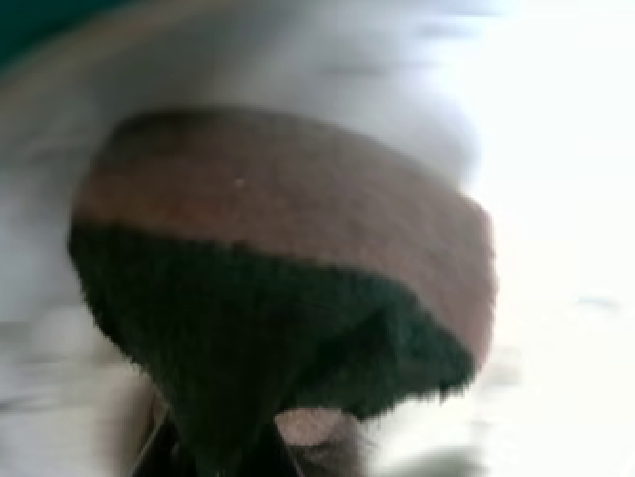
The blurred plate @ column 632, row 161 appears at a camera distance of 98 mm.
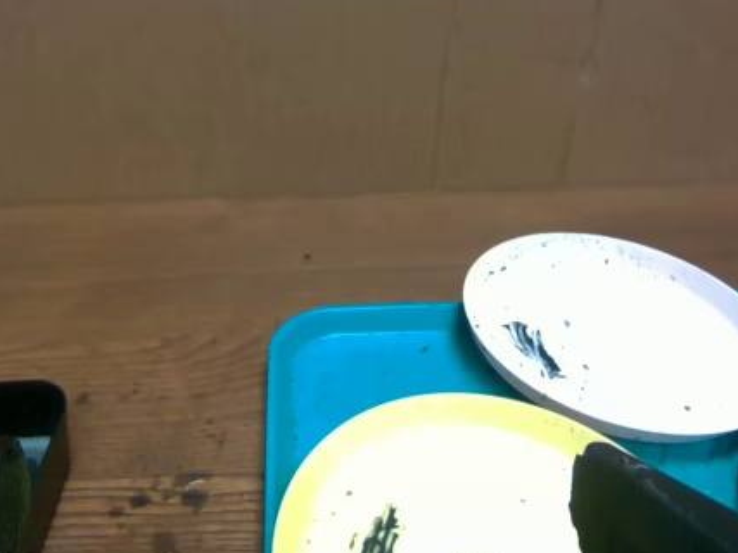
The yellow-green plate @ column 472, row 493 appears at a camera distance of 285 mm.
